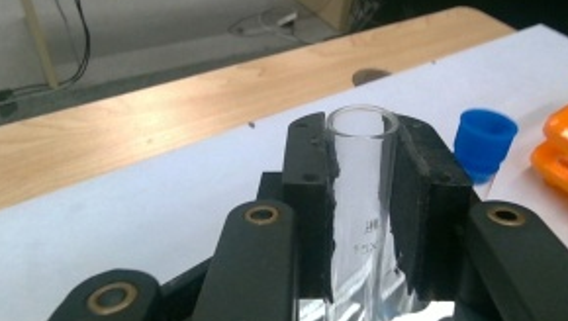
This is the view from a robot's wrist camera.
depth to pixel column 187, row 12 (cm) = 189.8
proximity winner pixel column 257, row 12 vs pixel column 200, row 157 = pixel column 200, row 157
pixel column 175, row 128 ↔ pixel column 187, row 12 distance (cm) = 172.5
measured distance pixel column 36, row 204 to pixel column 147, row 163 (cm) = 6.3
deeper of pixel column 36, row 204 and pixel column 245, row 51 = pixel column 245, row 51
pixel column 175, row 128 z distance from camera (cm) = 33.0
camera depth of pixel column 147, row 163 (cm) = 27.3
